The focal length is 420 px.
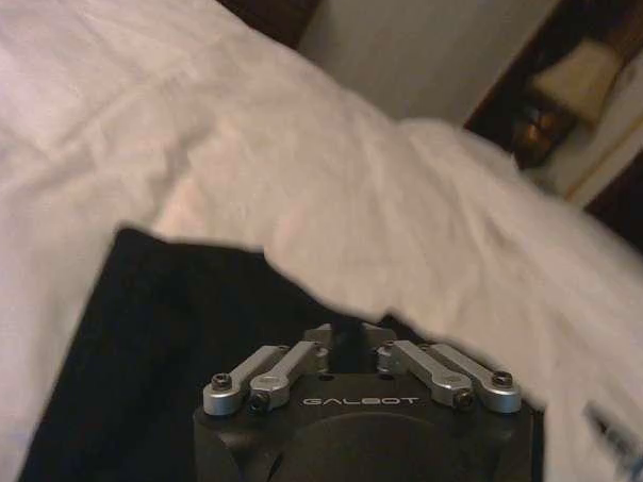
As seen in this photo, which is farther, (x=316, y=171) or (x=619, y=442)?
(x=316, y=171)

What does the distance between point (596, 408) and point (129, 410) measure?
57.7 centimetres

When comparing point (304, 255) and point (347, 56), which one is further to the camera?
point (347, 56)

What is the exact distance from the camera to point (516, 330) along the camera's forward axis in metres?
0.631

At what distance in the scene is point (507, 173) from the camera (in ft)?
4.744

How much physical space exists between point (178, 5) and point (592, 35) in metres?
2.985

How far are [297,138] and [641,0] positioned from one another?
107.38 inches

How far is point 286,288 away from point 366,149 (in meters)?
0.602

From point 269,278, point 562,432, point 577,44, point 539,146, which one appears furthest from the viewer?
point 577,44

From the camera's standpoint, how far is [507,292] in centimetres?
72.9

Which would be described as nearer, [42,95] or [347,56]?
[42,95]

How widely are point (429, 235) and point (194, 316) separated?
19.54 inches

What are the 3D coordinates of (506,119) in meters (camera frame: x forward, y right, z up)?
(3.251, 1.444, 0.949)

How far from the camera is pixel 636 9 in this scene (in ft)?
7.721

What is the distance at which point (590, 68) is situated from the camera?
209.3 centimetres

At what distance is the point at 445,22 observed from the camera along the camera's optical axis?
3190mm

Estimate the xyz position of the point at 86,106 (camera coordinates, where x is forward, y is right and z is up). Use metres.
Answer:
(0.424, -0.237, 0.136)

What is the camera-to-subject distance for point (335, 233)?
54.5 cm

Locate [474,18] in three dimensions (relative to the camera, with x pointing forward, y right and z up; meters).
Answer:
(3.180, 1.170, 1.704)

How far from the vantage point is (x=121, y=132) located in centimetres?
42.6

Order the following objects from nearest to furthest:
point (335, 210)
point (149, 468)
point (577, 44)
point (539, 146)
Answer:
point (149, 468), point (335, 210), point (539, 146), point (577, 44)

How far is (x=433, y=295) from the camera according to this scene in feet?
1.866

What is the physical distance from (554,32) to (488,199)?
9.183ft
